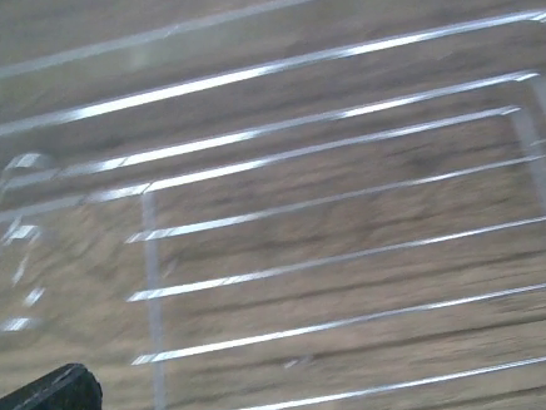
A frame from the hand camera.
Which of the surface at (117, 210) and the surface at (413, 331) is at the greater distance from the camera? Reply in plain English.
Measured from the camera, the farther of the surface at (117, 210) and the surface at (413, 331) is the surface at (117, 210).
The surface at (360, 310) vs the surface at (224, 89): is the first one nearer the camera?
Yes
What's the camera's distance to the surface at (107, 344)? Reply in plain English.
In camera coordinates, the surface at (107, 344) has a depth of 26.5 centimeters.
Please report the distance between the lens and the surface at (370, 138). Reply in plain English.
In camera coordinates, the surface at (370, 138) has a depth of 27.4 centimeters.
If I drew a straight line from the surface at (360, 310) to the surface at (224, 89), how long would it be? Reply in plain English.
The segment joining the surface at (360, 310) and the surface at (224, 89) has a length of 15.9 centimeters.
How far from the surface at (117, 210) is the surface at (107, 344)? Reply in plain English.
The surface at (117, 210) lies at a distance from the surface at (107, 344) of about 7.6 centimeters.
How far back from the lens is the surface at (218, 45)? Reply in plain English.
The distance between the lens and the surface at (218, 45) is 32.2 centimeters.
